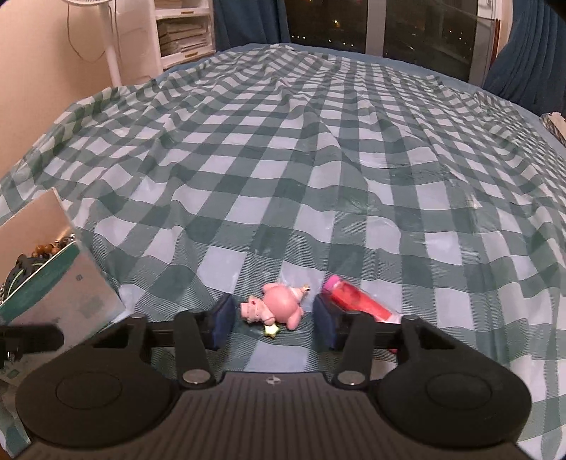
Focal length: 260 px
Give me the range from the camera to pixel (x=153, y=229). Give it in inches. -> approx. 8.1in
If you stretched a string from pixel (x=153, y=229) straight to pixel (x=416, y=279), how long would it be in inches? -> approx. 8.3in
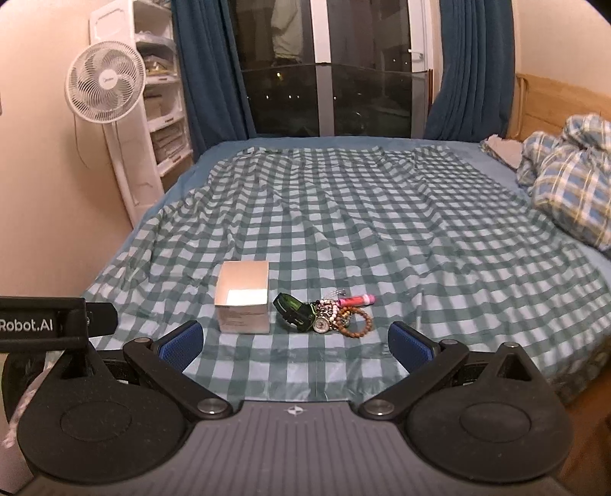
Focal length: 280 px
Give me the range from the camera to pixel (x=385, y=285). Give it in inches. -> approx. 21.6in
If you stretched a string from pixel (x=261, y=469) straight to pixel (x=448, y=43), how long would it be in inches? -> approx. 76.8in
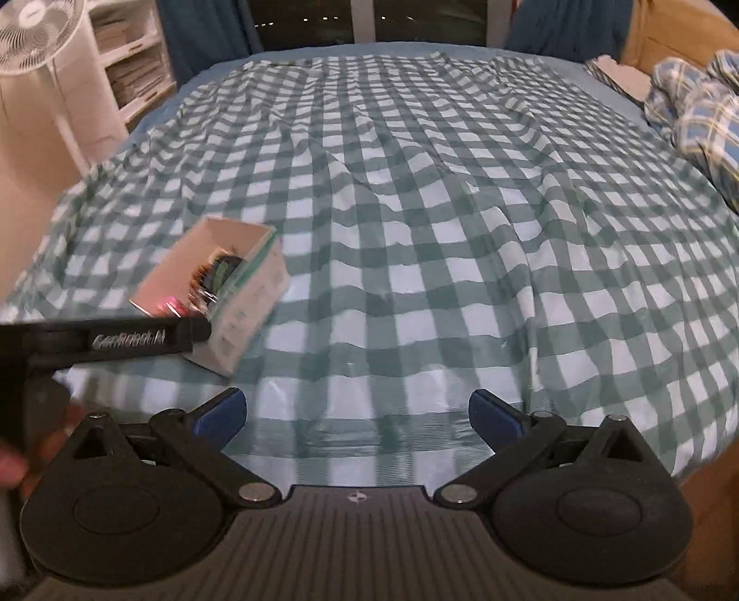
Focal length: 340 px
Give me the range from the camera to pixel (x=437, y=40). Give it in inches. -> approx. 48.4in
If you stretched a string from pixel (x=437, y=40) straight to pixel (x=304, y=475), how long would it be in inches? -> approx. 69.1in
